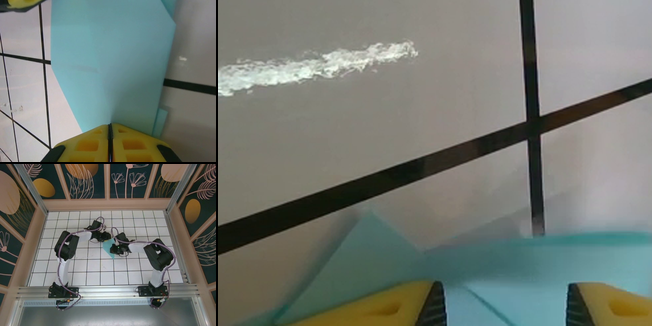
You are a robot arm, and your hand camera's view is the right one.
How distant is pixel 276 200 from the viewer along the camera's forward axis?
7.8 cm

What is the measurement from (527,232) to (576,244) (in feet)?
0.06

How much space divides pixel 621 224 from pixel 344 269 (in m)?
0.08

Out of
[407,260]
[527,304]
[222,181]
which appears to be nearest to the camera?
[222,181]

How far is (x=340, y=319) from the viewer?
0.08 meters

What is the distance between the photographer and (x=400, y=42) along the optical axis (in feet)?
0.28

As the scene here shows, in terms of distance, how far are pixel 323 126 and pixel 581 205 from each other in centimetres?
6.9

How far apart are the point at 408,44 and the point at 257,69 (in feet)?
0.08

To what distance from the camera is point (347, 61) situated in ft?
0.26

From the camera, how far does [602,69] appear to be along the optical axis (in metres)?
0.12

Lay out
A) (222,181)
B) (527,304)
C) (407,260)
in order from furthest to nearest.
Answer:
1. (527,304)
2. (407,260)
3. (222,181)

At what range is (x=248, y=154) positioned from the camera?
0.243ft

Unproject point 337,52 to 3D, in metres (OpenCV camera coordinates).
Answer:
(-0.014, -0.016, 0.078)

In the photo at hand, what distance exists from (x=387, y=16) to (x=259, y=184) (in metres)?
0.03

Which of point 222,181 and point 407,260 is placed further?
point 407,260

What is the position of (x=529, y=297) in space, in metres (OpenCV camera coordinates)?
(0.021, 0.030, 0.118)

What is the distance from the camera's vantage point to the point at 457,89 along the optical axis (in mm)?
93

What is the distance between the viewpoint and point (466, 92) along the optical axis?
0.309 ft

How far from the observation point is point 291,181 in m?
0.08

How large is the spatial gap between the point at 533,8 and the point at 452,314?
6.1 centimetres

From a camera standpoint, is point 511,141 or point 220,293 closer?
point 220,293

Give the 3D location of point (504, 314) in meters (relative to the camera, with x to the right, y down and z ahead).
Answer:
(0.015, 0.032, 0.114)
